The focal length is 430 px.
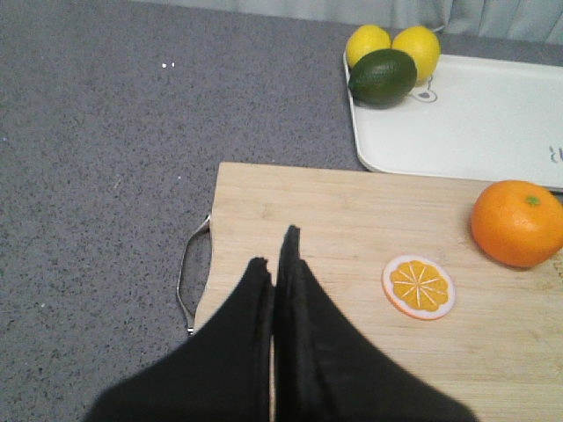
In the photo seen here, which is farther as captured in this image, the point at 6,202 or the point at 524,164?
the point at 524,164

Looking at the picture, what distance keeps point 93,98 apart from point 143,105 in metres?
0.058

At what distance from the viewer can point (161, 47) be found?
0.594 m

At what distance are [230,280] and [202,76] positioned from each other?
1.030ft

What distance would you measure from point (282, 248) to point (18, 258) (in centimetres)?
29.6

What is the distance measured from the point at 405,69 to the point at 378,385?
49.0 cm

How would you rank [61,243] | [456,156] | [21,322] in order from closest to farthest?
[21,322] → [61,243] → [456,156]

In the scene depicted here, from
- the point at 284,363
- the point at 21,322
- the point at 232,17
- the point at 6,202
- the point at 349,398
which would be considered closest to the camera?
the point at 349,398

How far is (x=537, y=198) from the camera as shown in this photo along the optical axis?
0.355 metres

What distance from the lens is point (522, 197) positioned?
1.164 ft

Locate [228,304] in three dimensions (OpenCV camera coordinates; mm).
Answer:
(-12, 25, 94)

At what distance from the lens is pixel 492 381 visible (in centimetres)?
30.2

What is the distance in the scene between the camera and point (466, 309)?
1.112 feet

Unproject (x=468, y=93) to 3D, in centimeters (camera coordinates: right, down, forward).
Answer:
(24.9, -13.1, 58.2)

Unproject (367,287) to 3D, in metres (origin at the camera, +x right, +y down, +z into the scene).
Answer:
(0.067, 0.076, 0.343)

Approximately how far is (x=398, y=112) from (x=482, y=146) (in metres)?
0.105

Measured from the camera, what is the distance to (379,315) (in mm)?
327

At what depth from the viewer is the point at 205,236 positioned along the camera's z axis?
37.8 centimetres

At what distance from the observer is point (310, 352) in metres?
0.074

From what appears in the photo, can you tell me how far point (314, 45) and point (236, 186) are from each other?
0.334 metres

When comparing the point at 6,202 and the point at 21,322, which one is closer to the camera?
the point at 21,322

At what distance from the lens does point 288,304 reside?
0.102m
